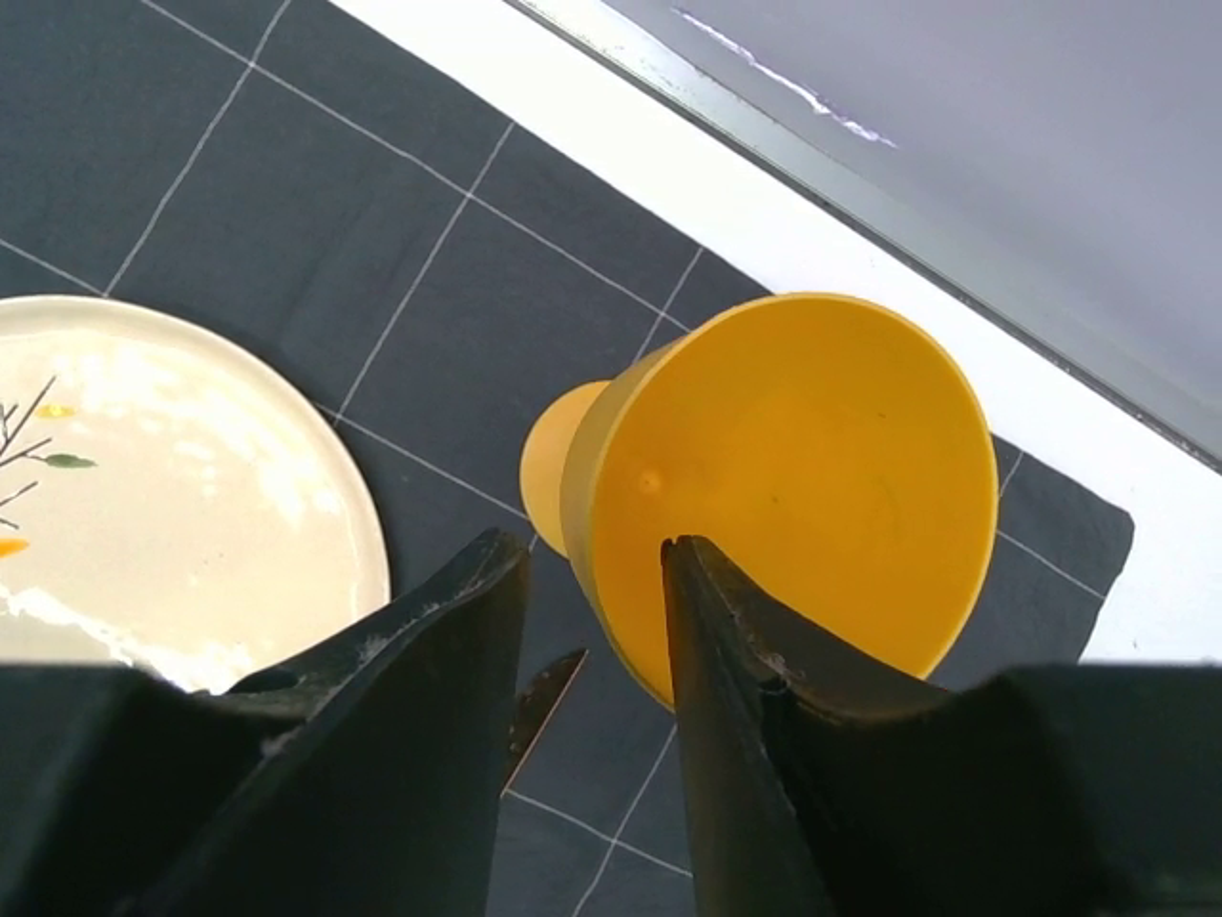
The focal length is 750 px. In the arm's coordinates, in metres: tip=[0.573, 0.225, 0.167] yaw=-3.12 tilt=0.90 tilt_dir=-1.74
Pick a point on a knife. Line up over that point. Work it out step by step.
Knife: at (545, 692)
Spot straight below the gripper: (516, 504)
Offset right in the picture ~ 0.011 m
Offset up in the picture ~ -0.074 m
Picture right, in the arm's axes = (cos(yaw), sin(yaw)) = (cos(-3.12), sin(-3.12)) = (-1.000, -0.022)
Picture up, in the arm's axes = (-sin(yaw), cos(yaw)) = (0.022, -1.000)
Move = offset right * picture right + offset up * picture up = 0.011 * (-1.000, -0.022) + (-0.074) * (0.022, -1.000) = (-0.013, 0.074) m
Goal = tip + move = (0.573, 0.225) + (-0.013, 0.074) = (0.560, 0.299) m
Length of the move = sqrt((-0.013)**2 + 0.074**2) = 0.075 m
Already lined up (within 0.02 m)? 0.075 >= 0.02, so no
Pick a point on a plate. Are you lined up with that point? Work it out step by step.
Plate: at (193, 533)
Spot straight below the gripper: (516, 504)
Offset right in the picture ~ -0.113 m
Offset up in the picture ~ -0.009 m
Picture right, in the arm's axes = (cos(yaw), sin(yaw)) = (cos(-3.12), sin(-3.12)) = (-1.000, -0.022)
Picture up, in the arm's axes = (-sin(yaw), cos(yaw)) = (0.022, -1.000)
Move = offset right * picture right + offset up * picture up = -0.113 * (-1.000, -0.022) + (-0.009) * (0.022, -1.000) = (0.113, 0.011) m
Goal = tip + move = (0.573, 0.225) + (0.113, 0.011) = (0.686, 0.236) m
Length of the move = sqrt(0.113**2 + 0.011**2) = 0.114 m
Lined up (within 0.02 m)? 0.114 >= 0.02, so no
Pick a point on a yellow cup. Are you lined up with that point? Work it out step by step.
Yellow cup: at (808, 434)
Spot straight below the gripper: (516, 504)
Offset right in the picture ~ 0.050 m
Offset up in the picture ~ 0.023 m
Picture right, in the arm's axes = (cos(yaw), sin(yaw)) = (cos(-3.12), sin(-3.12)) = (-1.000, -0.022)
Picture up, in the arm's axes = (-sin(yaw), cos(yaw)) = (0.022, -1.000)
Move = offset right * picture right + offset up * picture up = 0.050 * (-1.000, -0.022) + 0.023 * (0.022, -1.000) = (-0.049, -0.024) m
Goal = tip + move = (0.573, 0.225) + (-0.049, -0.024) = (0.524, 0.201) m
Length of the move = sqrt((-0.049)**2 + (-0.024)**2) = 0.055 m
Lined up (within 0.02 m)? 0.055 >= 0.02, so no
